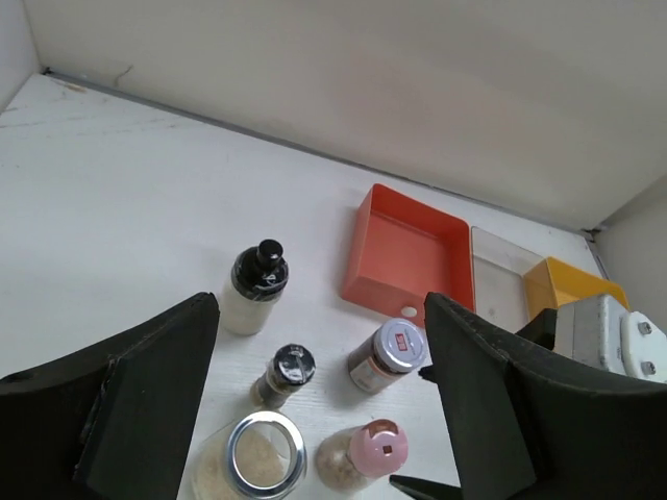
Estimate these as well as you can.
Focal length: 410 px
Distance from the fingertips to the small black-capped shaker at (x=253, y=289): 27.6 cm.
